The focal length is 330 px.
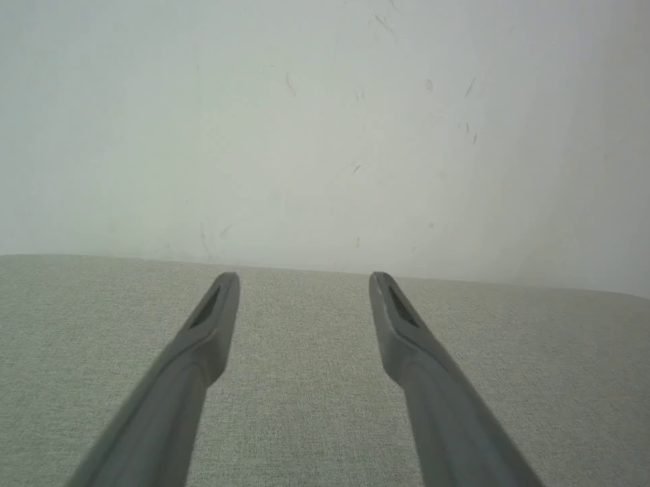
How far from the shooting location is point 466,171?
1.822 feet

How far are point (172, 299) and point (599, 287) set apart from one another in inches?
32.57

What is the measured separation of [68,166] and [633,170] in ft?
3.123

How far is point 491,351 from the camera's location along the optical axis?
1.085 ft

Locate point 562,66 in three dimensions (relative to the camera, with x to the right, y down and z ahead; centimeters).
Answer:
(36.4, -27.1, 49.8)

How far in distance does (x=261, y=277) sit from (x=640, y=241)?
0.763 metres

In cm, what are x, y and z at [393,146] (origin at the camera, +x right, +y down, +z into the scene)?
(10.6, -15.3, 52.2)

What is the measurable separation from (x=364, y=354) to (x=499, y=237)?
0.447 meters

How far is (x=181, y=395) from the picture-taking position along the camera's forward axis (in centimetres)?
6.5

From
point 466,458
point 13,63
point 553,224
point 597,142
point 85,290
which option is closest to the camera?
point 466,458

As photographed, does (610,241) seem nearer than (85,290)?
No

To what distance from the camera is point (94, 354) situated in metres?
0.257

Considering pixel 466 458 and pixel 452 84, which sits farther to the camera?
pixel 452 84

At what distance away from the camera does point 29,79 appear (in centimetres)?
42.0

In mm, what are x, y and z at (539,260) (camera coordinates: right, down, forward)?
(421, 34, 659)

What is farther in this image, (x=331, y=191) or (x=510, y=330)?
(x=331, y=191)

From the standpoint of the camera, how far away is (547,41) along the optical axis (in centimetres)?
47.9

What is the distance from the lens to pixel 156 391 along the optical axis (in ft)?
0.207

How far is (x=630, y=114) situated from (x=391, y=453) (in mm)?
675

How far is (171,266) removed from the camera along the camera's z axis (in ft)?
1.381

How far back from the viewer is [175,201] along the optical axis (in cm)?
52.2

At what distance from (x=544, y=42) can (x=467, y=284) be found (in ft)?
1.236

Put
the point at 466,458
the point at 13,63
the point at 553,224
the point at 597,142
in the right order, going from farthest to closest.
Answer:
1. the point at 553,224
2. the point at 597,142
3. the point at 13,63
4. the point at 466,458
